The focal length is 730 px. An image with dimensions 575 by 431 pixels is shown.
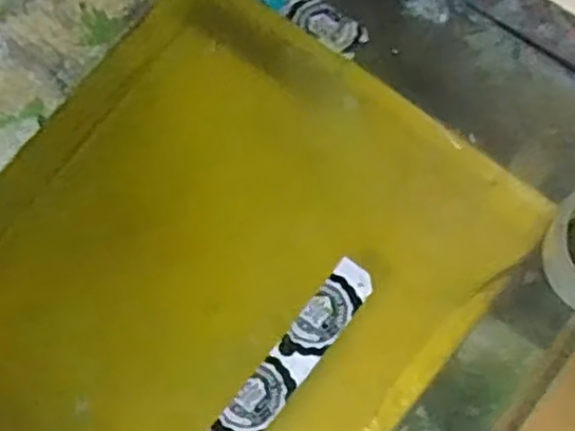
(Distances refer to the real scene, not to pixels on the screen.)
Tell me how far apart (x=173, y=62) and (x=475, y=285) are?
314 mm

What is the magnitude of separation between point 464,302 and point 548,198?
11.3 centimetres

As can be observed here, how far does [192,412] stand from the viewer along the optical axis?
21.26 inches

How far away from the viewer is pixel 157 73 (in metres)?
0.649

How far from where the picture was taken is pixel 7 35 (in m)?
0.260

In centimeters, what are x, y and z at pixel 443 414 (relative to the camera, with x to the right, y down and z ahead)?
(17.9, 23.0, 81.4)

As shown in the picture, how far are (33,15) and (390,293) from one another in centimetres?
35.8

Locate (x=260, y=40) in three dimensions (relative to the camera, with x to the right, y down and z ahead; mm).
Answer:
(-20, -141, 624)

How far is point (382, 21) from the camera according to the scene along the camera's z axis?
0.606m

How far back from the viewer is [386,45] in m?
0.603

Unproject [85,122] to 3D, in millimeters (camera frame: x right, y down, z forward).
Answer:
(-161, -74, 642)

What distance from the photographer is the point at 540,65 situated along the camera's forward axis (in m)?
0.567

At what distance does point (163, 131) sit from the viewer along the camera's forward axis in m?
0.623

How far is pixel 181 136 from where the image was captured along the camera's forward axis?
61.8 centimetres

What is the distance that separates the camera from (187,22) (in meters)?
0.660
